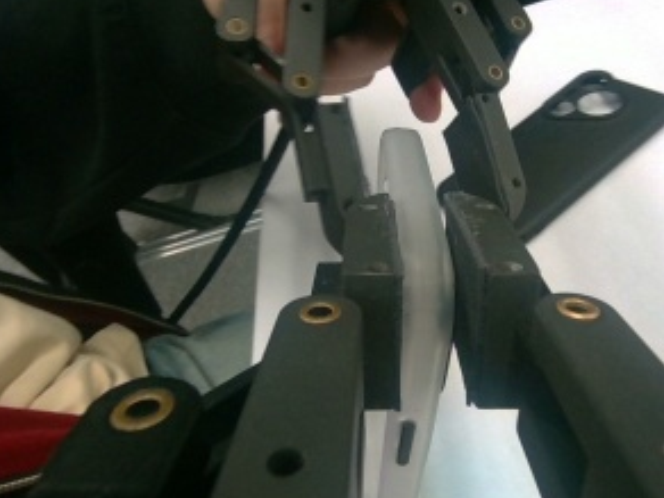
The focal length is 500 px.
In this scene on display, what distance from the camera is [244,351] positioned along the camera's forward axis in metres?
0.37

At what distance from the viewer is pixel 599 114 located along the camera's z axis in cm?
31.9

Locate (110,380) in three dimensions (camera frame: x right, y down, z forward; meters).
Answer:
(-0.147, 0.089, 0.348)

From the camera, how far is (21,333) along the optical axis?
0.34 m

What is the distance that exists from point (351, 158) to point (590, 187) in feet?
0.74

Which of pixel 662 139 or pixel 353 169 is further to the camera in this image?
pixel 662 139

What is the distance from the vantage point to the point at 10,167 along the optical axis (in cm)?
31.3

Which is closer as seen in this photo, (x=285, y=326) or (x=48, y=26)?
(x=285, y=326)

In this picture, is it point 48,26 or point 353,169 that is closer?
point 353,169

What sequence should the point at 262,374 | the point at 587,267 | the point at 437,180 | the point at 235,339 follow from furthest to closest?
the point at 235,339, the point at 437,180, the point at 587,267, the point at 262,374

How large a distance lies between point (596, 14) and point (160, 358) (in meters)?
0.47

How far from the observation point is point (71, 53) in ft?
0.89

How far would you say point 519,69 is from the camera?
40.4 cm

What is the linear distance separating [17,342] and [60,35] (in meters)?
0.19

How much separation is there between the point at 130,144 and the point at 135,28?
0.07 metres

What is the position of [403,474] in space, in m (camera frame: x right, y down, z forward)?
(0.015, 0.048, 0.103)

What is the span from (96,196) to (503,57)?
0.851 ft

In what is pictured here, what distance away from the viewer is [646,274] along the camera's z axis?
9.69 inches

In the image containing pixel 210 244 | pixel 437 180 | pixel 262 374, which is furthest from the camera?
pixel 210 244

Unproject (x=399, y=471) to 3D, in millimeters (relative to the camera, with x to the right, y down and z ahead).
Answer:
(14, 47, 103)

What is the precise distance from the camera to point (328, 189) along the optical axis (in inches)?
5.12

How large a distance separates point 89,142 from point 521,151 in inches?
10.60

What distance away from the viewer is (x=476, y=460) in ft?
0.72
